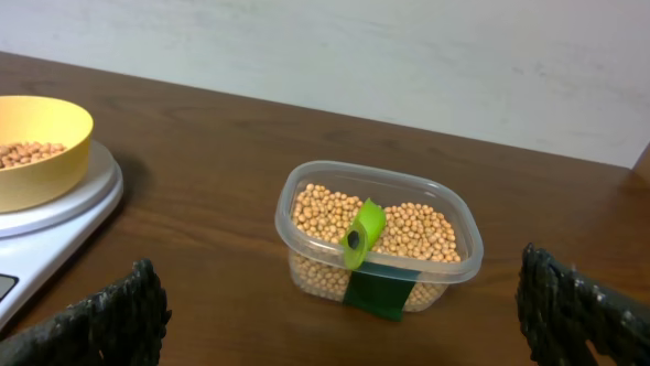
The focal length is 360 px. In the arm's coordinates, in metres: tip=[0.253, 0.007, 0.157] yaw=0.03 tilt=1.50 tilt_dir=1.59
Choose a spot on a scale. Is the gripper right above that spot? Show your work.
Scale: at (32, 237)
Spot straight below the gripper: below the picture
Error right in the picture ≈ -0.204 m
Error up in the picture ≈ 0.135 m
Picture right, in the arm's axes = (cos(yaw), sin(yaw)) = (cos(0.03), sin(0.03)) = (1.000, 0.030)
Picture up, in the arm's axes = (-sin(yaw), cos(yaw)) = (-0.030, 1.000)
Move = error right * picture right + error up * picture up = -0.204 * (1.000, 0.030) + 0.135 * (-0.030, 1.000) = (-0.208, 0.129) m
New position = tip + move = (0.253, 0.007) + (-0.208, 0.129) = (0.045, 0.136) m
Length of the move = sqrt((-0.208)^2 + 0.129^2) = 0.245 m
Lined up (within 0.02 m)? 0.245 >= 0.02, so no
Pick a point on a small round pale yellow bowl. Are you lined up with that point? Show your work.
Small round pale yellow bowl: at (22, 118)
Spot straight below the gripper: below the picture
Error right in the picture ≈ -0.261 m
Error up in the picture ≈ 0.219 m
Picture right, in the arm's axes = (cos(yaw), sin(yaw)) = (cos(0.03), sin(0.03)) = (1.000, 0.030)
Picture up, in the arm's axes = (-sin(yaw), cos(yaw)) = (-0.030, 1.000)
Move = error right * picture right + error up * picture up = -0.261 * (1.000, 0.030) + 0.219 * (-0.030, 1.000) = (-0.268, 0.211) m
New position = tip + move = (0.253, 0.007) + (-0.268, 0.211) = (-0.015, 0.218) m
Length of the move = sqrt((-0.268)^2 + 0.211^2) = 0.341 m
Lined up (within 0.02 m)? 0.341 >= 0.02, so no
